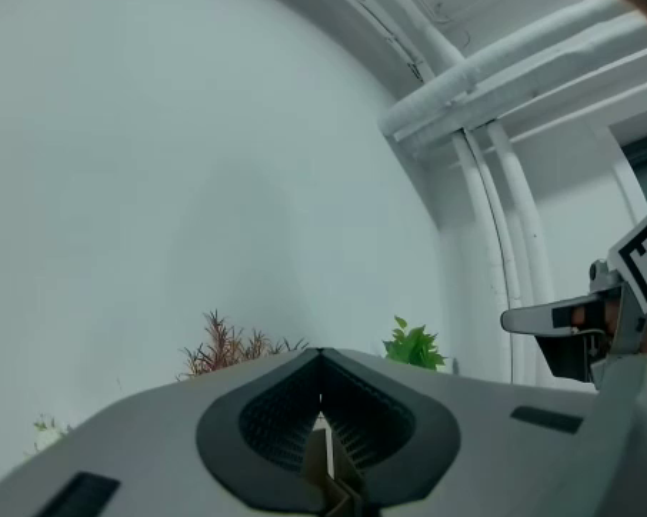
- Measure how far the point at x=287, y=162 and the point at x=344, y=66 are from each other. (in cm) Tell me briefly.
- Between the point at x=287, y=162 and the point at x=344, y=66, the distance is 95.2 cm.
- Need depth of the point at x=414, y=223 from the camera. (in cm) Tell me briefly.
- In camera coordinates, the point at x=414, y=223 has a depth of 101.0 cm.
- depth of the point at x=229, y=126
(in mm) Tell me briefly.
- Relative to the camera, the point at x=229, y=126 sits at a depth of 466 mm.
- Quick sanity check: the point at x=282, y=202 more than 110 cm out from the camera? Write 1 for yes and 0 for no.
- 0
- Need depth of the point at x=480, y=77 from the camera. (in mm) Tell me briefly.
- Relative to the camera, the point at x=480, y=77 sits at a depth of 640 mm.
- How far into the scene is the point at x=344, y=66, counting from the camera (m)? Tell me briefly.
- In camera coordinates, the point at x=344, y=66 has a depth of 0.974 m.
